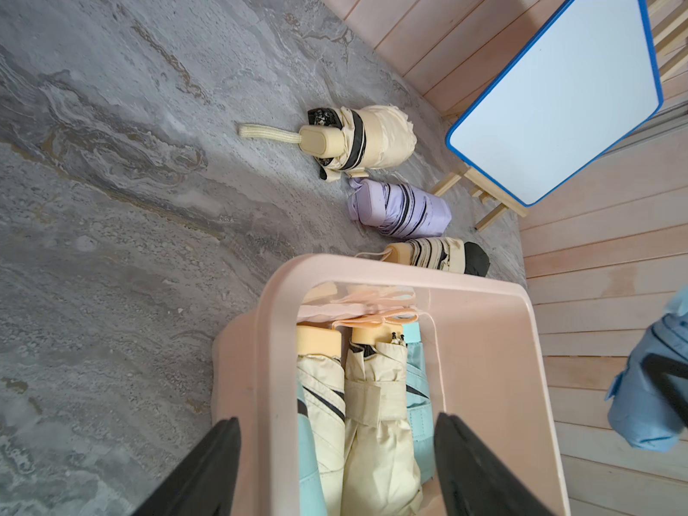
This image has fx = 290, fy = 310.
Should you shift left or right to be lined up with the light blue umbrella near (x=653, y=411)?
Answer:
right
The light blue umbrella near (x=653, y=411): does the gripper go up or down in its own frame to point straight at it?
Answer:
down
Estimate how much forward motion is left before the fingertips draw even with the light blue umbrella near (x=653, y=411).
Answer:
123 millimetres
